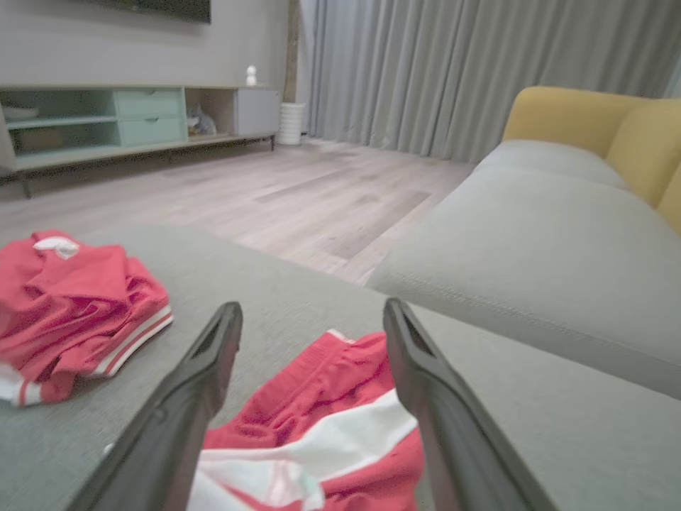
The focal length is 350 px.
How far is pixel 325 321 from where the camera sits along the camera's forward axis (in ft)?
1.095

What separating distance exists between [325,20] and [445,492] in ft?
13.652

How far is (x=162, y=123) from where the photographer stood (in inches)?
81.25

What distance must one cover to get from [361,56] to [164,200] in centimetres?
265.6

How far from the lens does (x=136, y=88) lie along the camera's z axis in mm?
1870

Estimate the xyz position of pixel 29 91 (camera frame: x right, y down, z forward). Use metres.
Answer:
(-1.529, -0.814, 1.610)

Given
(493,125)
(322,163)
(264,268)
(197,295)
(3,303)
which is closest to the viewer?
(3,303)

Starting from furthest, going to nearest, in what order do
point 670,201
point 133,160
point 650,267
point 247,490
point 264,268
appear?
point 133,160, point 670,201, point 650,267, point 264,268, point 247,490

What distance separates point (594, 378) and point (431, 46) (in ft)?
11.645

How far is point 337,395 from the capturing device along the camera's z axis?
20.1 cm

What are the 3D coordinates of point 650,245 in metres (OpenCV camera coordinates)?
(0.597, -0.017, 0.720)

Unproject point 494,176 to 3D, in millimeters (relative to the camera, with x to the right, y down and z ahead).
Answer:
(474, -243, 1159)

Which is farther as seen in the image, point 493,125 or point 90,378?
point 493,125

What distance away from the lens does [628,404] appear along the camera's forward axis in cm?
29.0

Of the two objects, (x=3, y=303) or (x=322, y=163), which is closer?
(x=3, y=303)

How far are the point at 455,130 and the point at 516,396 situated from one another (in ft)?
11.379

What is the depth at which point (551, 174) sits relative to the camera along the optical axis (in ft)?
4.194

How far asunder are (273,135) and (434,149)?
1.541 meters

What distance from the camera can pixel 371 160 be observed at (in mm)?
3086

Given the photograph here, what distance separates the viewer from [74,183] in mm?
1817

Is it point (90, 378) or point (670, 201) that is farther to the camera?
point (670, 201)

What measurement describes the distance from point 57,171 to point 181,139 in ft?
2.463

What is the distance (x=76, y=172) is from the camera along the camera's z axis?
199.3cm
